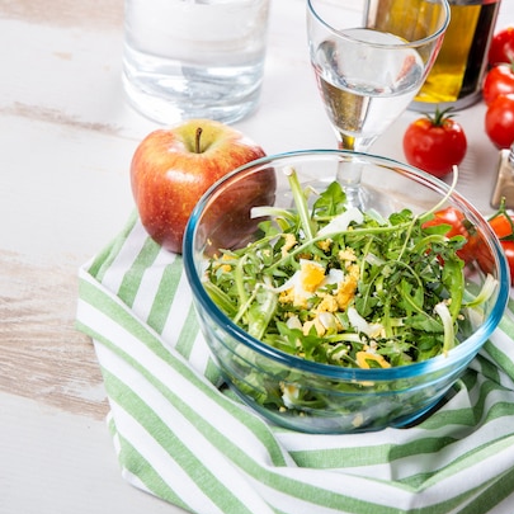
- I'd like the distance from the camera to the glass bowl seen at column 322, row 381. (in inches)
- 32.0 in, roughly.
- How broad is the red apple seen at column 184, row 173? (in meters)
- About 0.082 m.
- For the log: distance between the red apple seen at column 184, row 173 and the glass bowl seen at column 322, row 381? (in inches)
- It comes to 8.2 in.
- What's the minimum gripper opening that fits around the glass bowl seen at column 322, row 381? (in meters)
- About 0.171 m.
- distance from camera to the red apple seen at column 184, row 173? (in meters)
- Roughly 0.957 m from the viewpoint.
